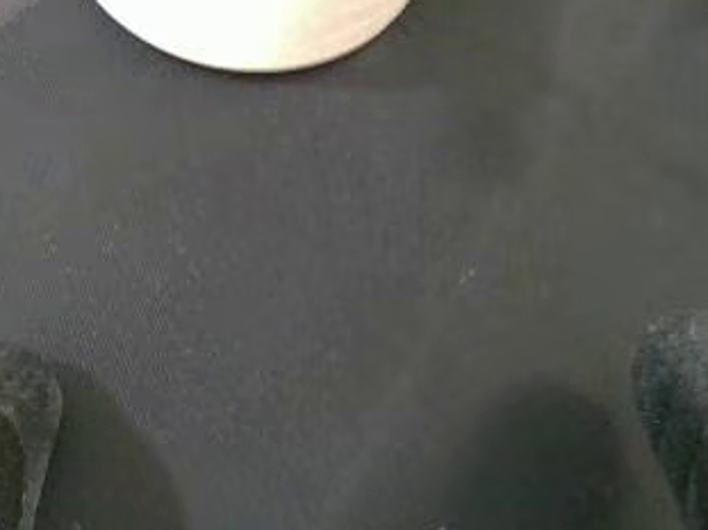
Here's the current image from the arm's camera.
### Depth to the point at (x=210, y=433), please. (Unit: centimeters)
10.9 cm

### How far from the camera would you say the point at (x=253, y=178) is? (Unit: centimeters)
12.6 cm

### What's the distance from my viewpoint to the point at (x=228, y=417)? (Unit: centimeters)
11.0 cm

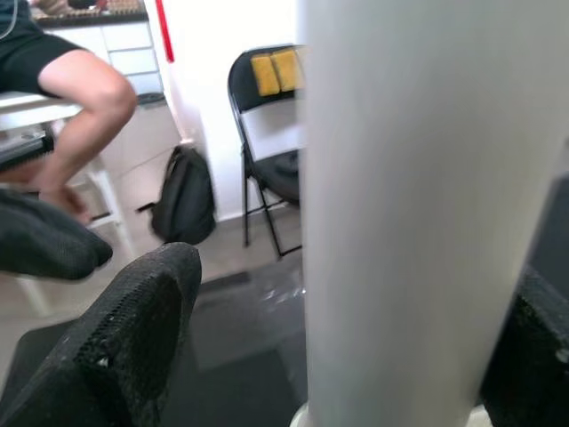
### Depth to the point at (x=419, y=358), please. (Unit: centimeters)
6.1 cm

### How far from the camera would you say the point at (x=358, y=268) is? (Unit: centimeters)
5.7 cm

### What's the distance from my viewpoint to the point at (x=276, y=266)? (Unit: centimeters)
30.0 cm

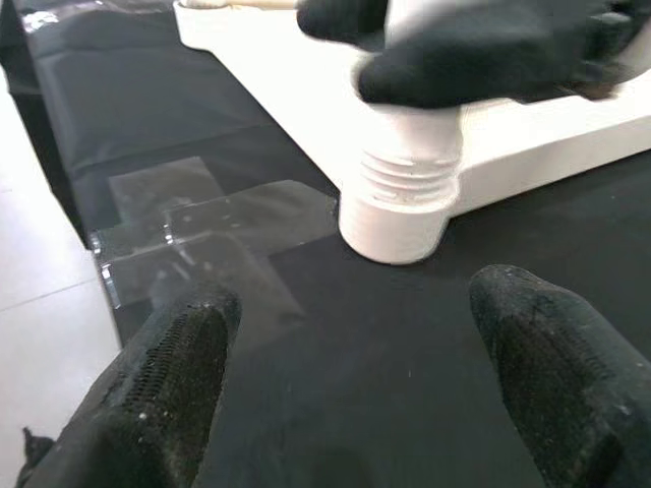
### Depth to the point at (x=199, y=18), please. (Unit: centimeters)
39.1 cm

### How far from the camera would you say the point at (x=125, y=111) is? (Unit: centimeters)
31.5 cm

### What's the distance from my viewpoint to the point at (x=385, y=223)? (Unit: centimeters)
19.3 cm

